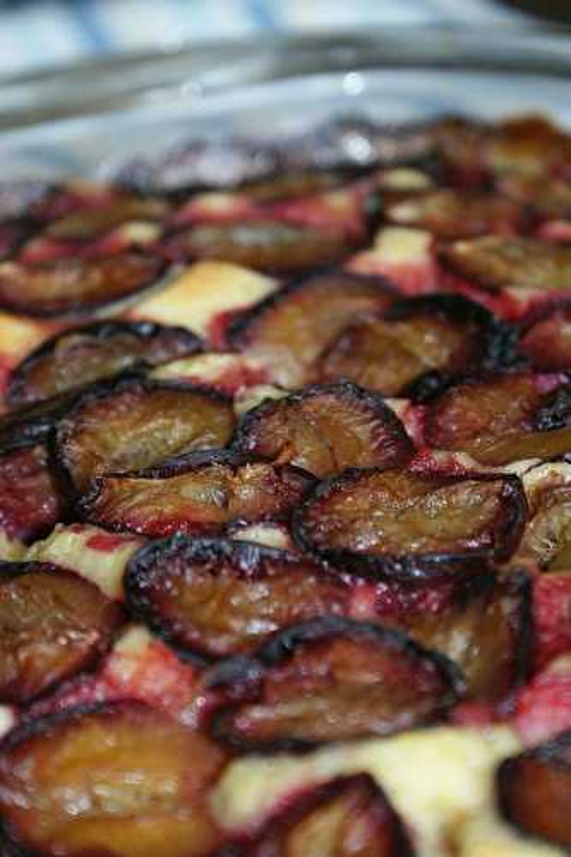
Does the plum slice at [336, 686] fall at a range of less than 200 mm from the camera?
No.

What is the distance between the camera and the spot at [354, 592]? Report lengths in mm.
It's about 347 mm away.

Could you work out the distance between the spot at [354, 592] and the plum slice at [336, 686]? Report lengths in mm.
They're about 21 mm apart.

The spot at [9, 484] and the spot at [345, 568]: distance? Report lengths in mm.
About 69 mm.

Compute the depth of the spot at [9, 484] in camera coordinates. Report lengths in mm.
382 mm from the camera.

